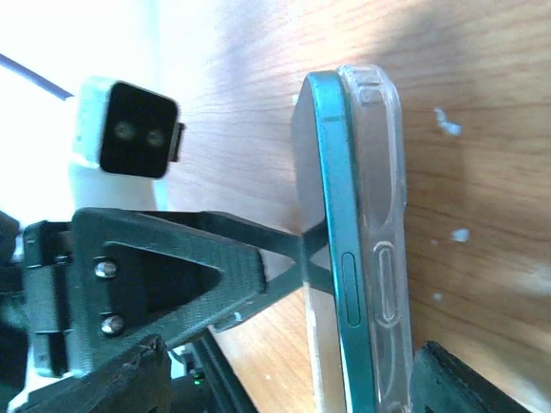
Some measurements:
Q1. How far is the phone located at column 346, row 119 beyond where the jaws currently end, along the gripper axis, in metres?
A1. 0.031

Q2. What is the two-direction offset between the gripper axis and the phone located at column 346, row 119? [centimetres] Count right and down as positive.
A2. [+1.4, -5.3]

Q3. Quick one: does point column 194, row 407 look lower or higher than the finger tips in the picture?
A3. lower

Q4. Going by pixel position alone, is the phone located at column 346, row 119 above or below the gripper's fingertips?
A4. above

